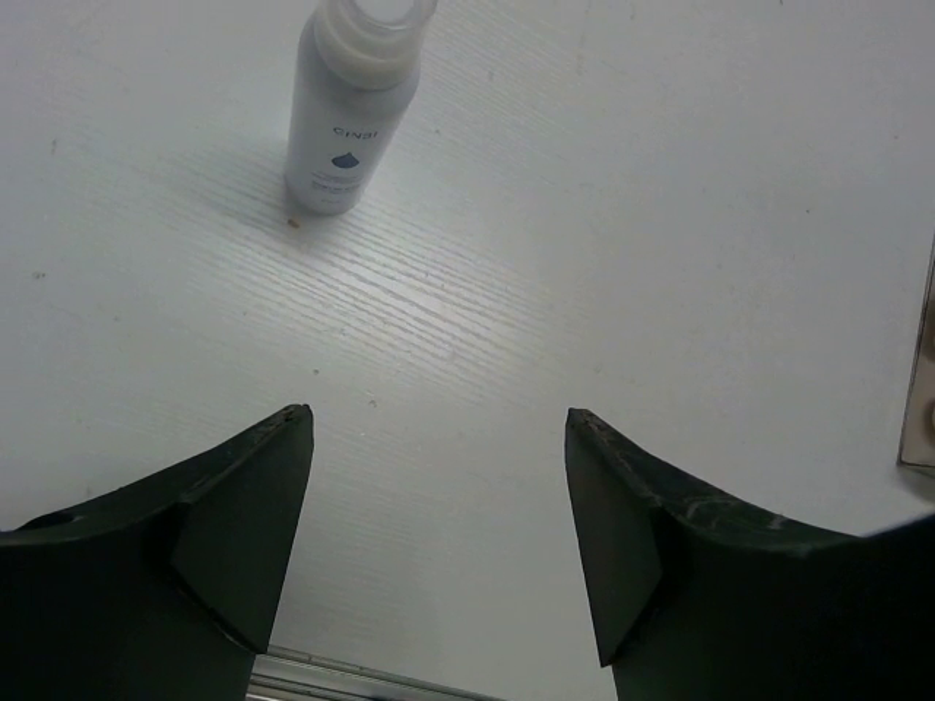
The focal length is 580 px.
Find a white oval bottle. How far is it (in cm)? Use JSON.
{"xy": [361, 44], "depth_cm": 17.2}
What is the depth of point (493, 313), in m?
0.339
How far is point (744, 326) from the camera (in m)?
0.399
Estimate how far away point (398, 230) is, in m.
0.324
